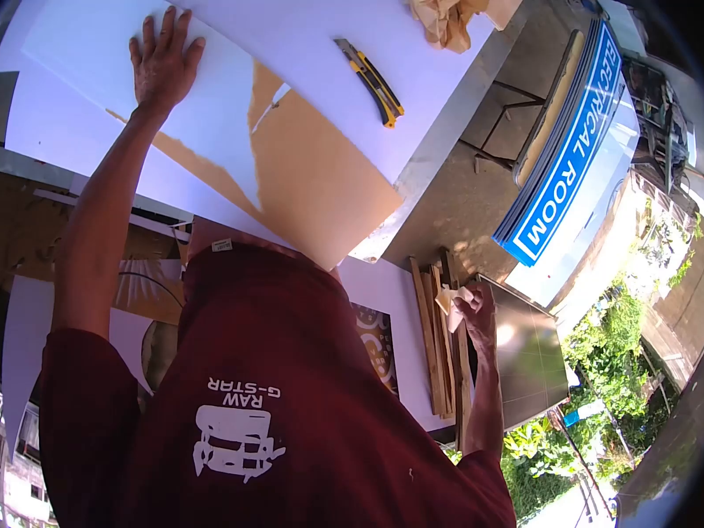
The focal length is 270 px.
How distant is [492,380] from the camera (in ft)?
1.366

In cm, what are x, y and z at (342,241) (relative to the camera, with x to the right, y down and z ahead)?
(-1.8, -4.2, 50.6)

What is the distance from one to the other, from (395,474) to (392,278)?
1381mm

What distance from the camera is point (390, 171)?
455 millimetres

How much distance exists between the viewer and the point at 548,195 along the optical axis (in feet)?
1.746

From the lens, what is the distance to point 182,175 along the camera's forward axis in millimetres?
358

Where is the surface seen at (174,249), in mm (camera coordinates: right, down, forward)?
(-801, -70, 1034)

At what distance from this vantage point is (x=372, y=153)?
1.402 ft

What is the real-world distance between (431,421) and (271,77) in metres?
1.411

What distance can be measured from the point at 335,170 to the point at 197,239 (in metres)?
0.317

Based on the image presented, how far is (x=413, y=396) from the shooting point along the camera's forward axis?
1156 millimetres

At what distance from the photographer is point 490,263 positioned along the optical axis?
184.4cm

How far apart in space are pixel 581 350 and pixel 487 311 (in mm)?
5174

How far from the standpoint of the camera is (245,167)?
378 mm

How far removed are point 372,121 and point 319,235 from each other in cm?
22.1

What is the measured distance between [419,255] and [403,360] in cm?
62.8

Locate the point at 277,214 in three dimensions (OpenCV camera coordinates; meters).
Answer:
(-0.124, -0.084, 0.436)

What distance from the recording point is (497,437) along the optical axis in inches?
14.30
